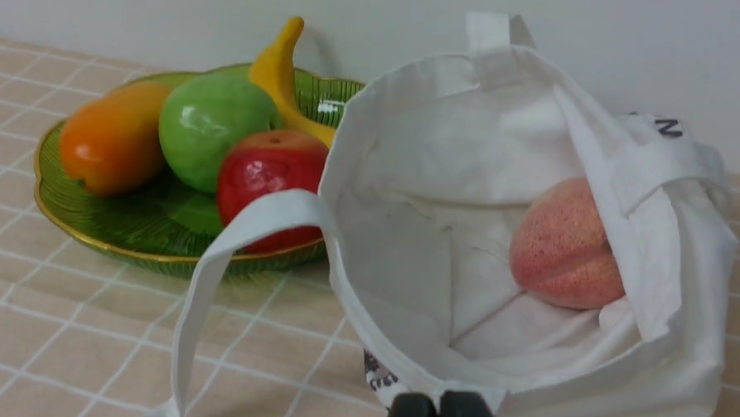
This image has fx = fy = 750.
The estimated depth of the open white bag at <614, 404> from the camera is 31 cm.
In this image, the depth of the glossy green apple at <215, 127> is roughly 49 cm.
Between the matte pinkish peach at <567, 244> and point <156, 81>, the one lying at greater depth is point <156, 81>.
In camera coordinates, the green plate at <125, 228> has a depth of 50 cm.
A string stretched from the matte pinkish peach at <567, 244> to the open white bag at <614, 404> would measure 11 cm.
